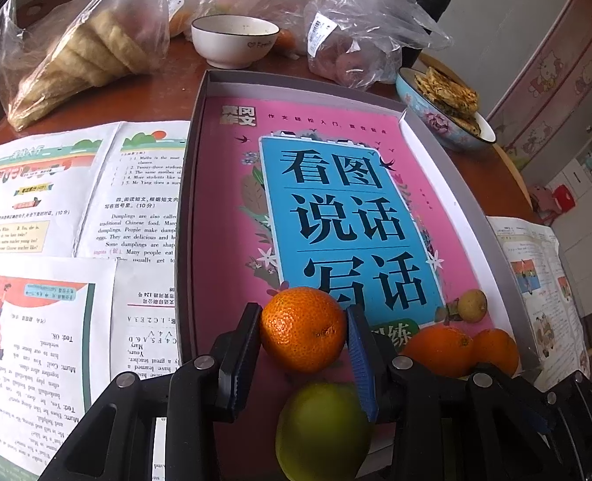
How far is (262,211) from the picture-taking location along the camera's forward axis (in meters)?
0.17

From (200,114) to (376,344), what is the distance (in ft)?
0.65

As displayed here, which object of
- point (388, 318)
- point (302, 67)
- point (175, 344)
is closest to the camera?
point (175, 344)

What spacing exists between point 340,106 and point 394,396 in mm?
270

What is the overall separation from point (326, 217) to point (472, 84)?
148.6cm

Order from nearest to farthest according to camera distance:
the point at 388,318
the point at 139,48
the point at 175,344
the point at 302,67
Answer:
the point at 175,344, the point at 388,318, the point at 139,48, the point at 302,67

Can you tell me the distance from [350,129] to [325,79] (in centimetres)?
13.9

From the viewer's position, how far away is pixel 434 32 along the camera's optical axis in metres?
0.28

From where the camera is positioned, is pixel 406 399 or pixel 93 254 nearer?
pixel 406 399

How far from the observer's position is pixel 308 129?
9.09 inches

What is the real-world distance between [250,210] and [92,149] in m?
0.16

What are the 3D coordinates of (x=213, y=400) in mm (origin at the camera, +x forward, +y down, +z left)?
(66, 46, 24)

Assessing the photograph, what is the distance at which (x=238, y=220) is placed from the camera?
16.0cm

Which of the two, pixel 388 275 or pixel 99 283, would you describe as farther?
pixel 388 275

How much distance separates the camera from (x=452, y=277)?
7.21 inches

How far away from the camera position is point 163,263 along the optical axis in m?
0.14

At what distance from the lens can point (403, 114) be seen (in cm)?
27.4

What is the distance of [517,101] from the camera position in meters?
1.08

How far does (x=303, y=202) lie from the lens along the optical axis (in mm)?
182

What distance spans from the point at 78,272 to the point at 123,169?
0.281ft

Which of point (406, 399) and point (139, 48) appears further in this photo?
point (139, 48)

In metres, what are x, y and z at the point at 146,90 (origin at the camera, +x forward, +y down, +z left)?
(0.230, -0.164, 0.165)

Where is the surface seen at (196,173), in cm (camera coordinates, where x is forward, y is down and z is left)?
(17.0, -4.5, 6.7)
